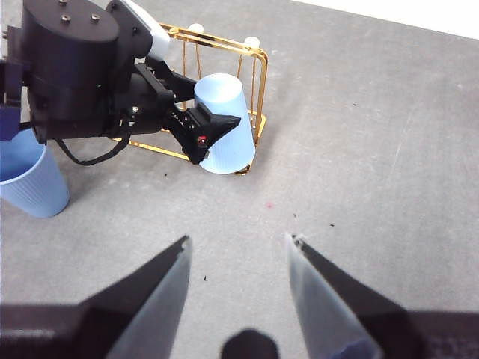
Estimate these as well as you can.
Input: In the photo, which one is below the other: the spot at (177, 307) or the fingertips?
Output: The spot at (177, 307).
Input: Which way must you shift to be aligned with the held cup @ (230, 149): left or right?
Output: Left.
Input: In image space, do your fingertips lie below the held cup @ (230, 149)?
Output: Yes.
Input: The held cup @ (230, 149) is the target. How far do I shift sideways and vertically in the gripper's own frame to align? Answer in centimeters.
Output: Left: 1.7cm and down: 4.6cm.
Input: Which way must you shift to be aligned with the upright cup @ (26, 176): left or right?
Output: Left.
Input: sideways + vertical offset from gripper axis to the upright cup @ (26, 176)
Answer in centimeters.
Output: Left: 22.9cm and down: 5.4cm.
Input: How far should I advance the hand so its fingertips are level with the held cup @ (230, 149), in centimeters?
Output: 28.8cm.
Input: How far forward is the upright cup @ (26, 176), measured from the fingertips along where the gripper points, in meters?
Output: 0.218m.
